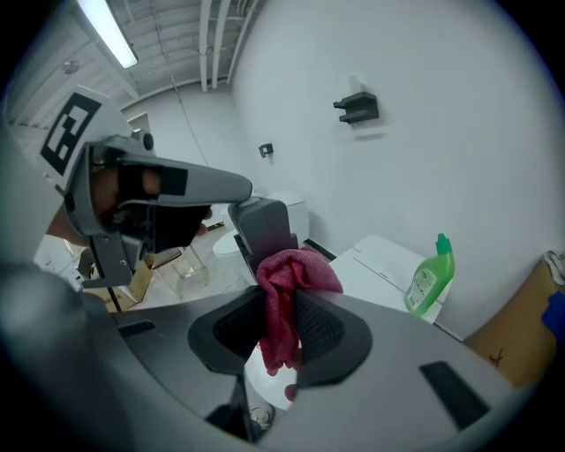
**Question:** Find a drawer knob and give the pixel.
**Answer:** I can't see the drawer knob here.

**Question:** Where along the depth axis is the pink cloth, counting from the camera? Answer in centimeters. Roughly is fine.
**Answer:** I'd say 9 centimetres.

